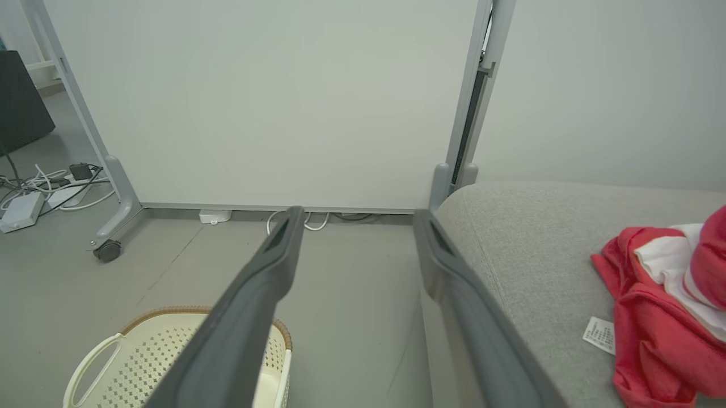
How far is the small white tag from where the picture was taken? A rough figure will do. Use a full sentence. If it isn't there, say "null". The distance between the lens and the small white tag is 23 centimeters.
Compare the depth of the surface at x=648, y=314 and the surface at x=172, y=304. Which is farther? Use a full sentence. Of the two, the surface at x=648, y=314 and the surface at x=172, y=304, the farther is the surface at x=172, y=304.
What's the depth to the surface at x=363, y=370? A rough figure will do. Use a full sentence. From the look of it, the surface at x=363, y=370 is 55 centimeters from the camera.
